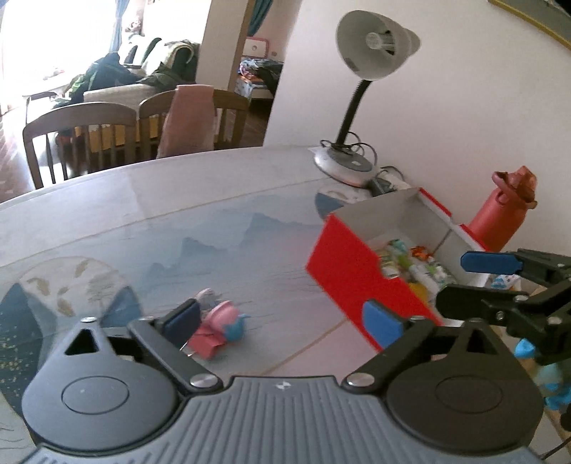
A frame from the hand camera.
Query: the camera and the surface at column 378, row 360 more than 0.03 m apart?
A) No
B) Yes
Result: B) Yes
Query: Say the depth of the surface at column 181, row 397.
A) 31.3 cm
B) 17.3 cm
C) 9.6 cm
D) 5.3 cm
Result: D) 5.3 cm
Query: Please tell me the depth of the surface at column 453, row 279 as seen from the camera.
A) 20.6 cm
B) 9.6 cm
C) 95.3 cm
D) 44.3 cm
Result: D) 44.3 cm
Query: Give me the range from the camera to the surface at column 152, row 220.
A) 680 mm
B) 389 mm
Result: B) 389 mm
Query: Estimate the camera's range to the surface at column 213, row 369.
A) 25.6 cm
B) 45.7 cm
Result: A) 25.6 cm
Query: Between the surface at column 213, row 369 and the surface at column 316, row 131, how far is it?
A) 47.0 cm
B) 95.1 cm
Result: B) 95.1 cm
